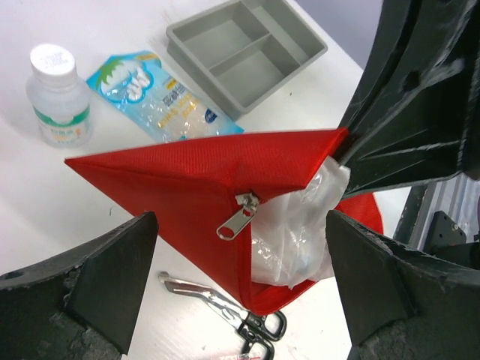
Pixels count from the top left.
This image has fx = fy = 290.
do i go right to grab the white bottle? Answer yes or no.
No.
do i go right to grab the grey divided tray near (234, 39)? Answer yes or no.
No.
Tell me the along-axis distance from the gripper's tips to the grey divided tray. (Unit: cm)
36.5
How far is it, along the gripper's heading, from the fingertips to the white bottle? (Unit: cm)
11.7
